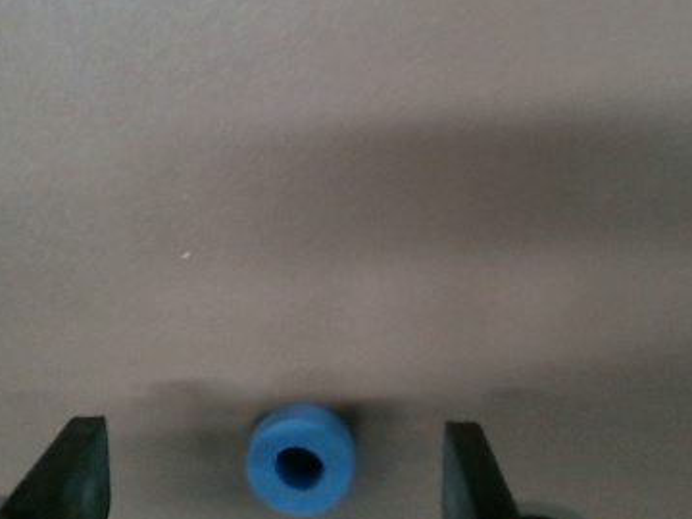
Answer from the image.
measured depth of the spot at pixel (179, 141): 16.7 centimetres
3D dist the spot at pixel (389, 16) to the spot at pixel (579, 173): 5.4 centimetres
Distance (the spot at pixel (341, 298), the spot at pixel (487, 291)): 3.4 centimetres
